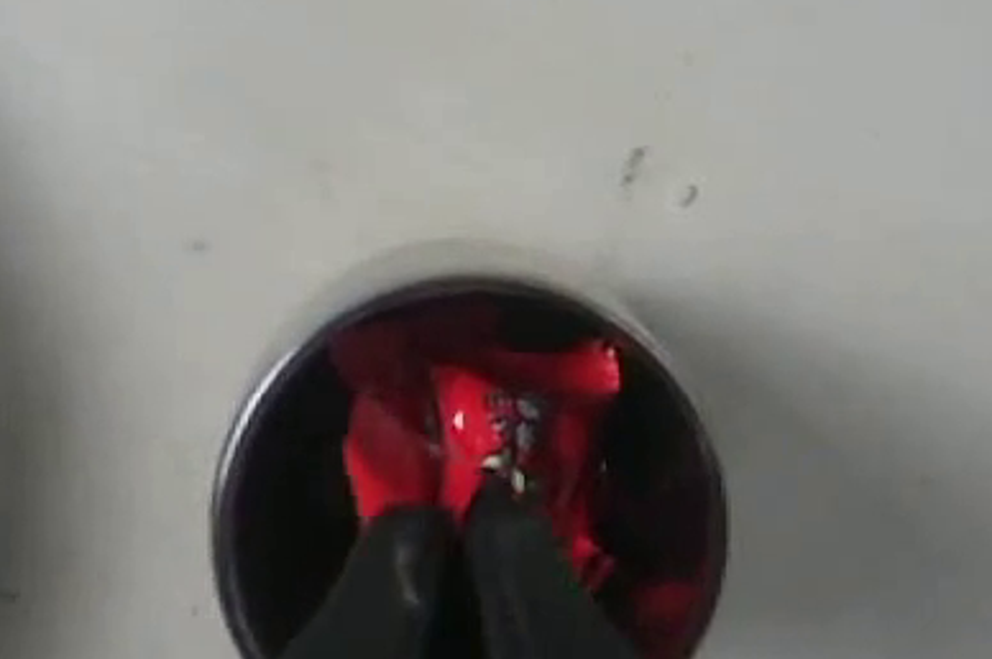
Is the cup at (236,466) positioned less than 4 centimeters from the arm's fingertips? No
